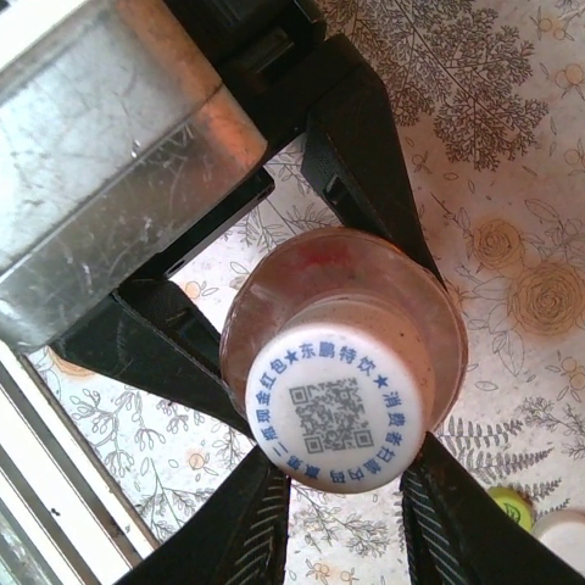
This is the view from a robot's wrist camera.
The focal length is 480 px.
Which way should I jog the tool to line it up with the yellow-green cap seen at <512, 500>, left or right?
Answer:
right
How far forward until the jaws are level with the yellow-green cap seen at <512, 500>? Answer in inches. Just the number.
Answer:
4.4
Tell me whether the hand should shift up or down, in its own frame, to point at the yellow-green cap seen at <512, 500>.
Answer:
down
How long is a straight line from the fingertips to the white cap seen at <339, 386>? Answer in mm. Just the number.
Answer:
27
